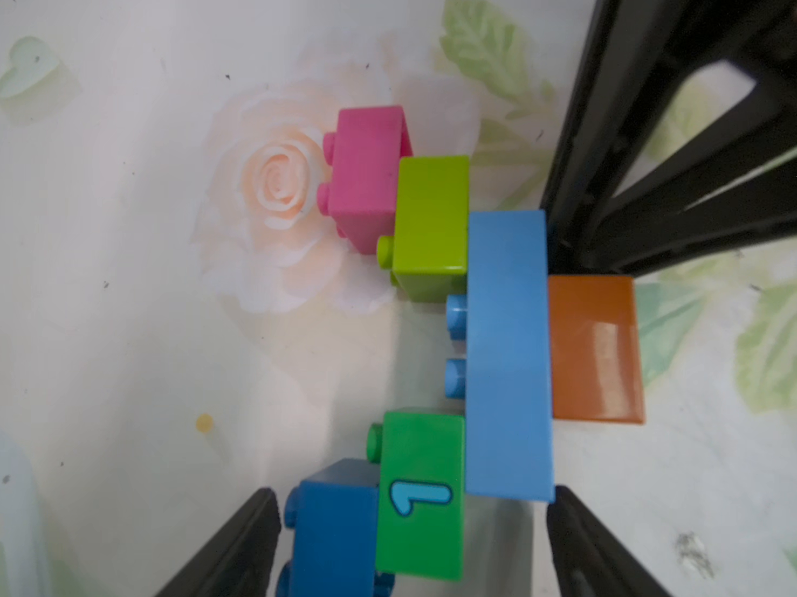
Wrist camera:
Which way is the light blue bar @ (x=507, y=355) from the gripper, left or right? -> Right
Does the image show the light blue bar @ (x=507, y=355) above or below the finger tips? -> Above
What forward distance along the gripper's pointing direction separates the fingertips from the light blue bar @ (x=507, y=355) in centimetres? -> 0.9 cm
